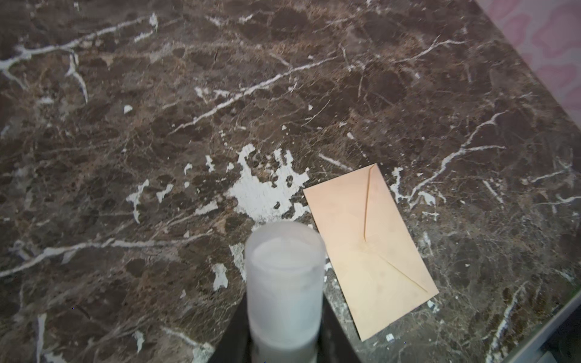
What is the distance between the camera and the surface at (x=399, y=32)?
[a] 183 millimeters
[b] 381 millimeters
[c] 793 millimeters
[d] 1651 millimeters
[b] 381 millimeters

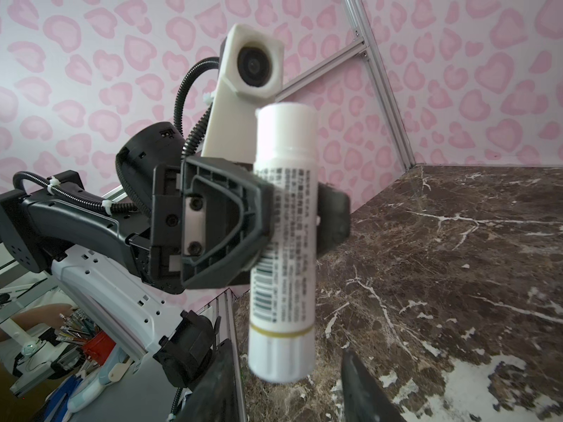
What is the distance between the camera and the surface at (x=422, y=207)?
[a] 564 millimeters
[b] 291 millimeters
[a] 564 millimeters

